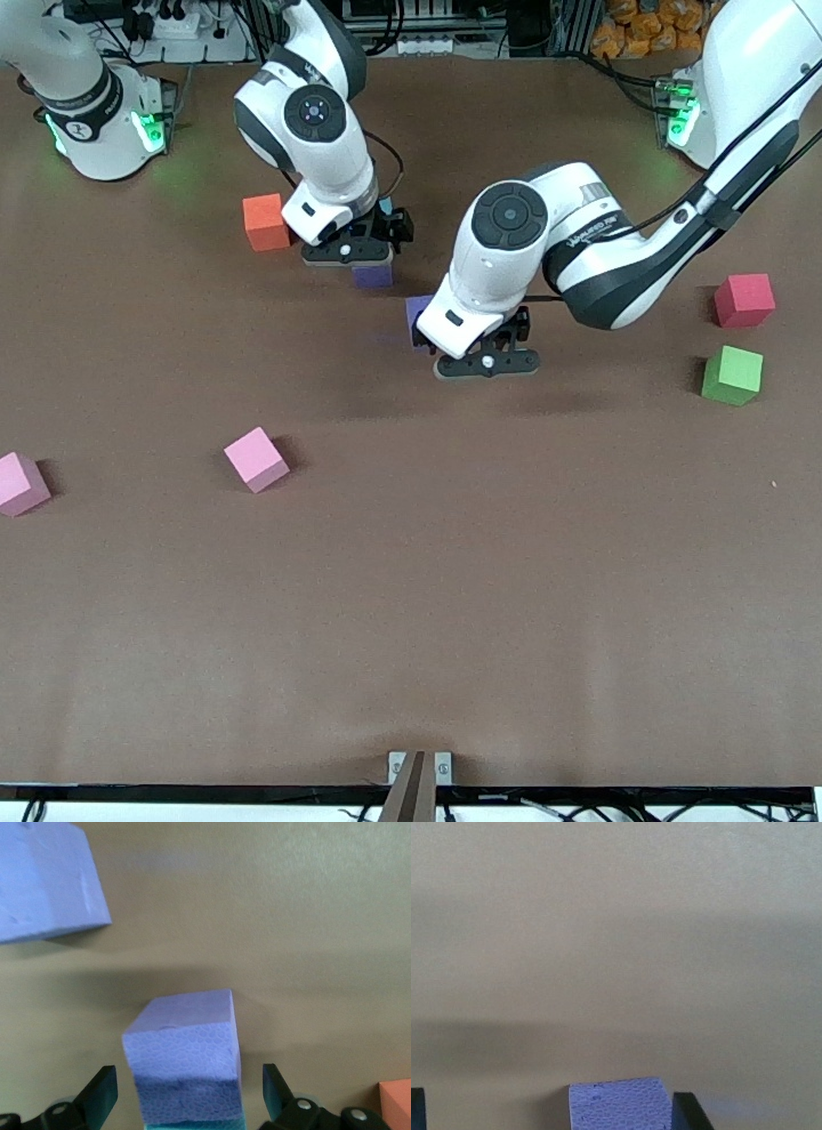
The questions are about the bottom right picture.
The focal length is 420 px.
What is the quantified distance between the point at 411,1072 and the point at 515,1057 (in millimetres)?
64

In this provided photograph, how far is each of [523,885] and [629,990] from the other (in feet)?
0.29

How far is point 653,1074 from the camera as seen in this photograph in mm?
273

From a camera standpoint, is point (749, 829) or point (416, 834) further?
point (749, 829)

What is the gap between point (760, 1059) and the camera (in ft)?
0.92

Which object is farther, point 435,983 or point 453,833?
point 435,983

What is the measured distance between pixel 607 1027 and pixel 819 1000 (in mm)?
134

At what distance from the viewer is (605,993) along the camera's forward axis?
0.832 feet

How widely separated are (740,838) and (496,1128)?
0.756 feet

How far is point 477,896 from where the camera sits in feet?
0.74

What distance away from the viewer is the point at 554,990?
0.25m

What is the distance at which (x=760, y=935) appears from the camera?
0.847 ft

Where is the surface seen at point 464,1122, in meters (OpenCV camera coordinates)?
(-0.097, 0.094, 0.263)

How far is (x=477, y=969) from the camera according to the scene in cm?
23.8

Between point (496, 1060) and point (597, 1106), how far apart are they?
0.07 m

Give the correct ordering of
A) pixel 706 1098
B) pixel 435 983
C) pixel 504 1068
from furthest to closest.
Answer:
pixel 706 1098 > pixel 504 1068 > pixel 435 983

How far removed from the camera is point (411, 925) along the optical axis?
0.738ft

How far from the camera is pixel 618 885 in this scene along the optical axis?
0.24 m

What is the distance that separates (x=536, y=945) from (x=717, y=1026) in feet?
0.40

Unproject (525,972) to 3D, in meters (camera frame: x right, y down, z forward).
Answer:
(-0.054, -0.002, 0.243)

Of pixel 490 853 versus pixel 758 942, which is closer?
pixel 490 853

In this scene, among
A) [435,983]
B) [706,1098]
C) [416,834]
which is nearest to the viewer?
[416,834]

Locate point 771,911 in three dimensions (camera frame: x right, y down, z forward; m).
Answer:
(0.091, -0.039, 0.255)
